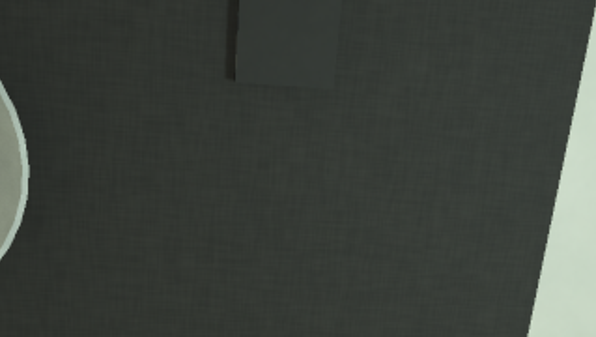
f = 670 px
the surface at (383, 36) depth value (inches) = 14.6
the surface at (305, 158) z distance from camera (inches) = 15.0
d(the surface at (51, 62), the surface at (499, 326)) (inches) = 12.1
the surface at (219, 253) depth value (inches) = 15.2
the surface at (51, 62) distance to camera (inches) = 13.8
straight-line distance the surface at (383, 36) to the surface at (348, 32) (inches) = 0.8
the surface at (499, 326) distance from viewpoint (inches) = 16.6
